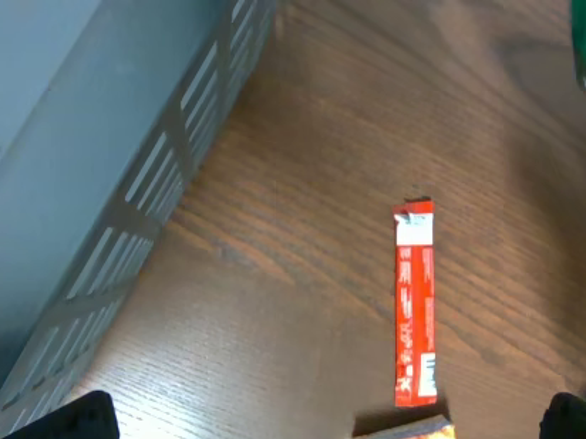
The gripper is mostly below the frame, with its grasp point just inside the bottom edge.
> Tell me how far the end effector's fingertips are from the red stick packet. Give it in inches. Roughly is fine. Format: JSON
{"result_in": 11}
